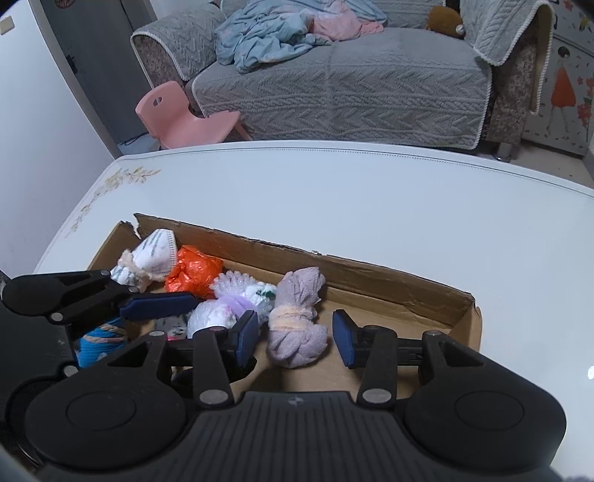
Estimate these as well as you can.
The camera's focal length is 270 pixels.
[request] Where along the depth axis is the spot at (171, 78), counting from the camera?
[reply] 35.0in
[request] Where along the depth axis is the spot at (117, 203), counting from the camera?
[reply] 14.9in
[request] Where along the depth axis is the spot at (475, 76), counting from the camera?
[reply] 22.4in
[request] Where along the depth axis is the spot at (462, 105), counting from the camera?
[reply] 26.0in
